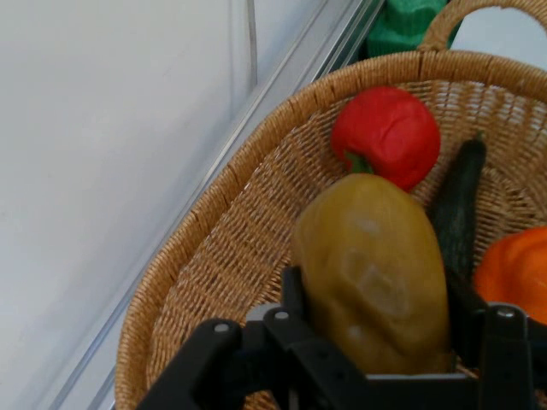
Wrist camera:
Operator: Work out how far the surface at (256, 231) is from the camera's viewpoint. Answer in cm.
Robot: about 39.8 centimeters
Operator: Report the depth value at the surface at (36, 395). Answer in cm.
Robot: about 41.5 centimeters
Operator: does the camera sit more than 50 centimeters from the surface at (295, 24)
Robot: yep
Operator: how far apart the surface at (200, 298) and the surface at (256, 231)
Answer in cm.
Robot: about 6.9 centimeters
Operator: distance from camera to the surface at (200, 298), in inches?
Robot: about 14.3 inches
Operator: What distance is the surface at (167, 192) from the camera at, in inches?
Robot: about 20.1 inches
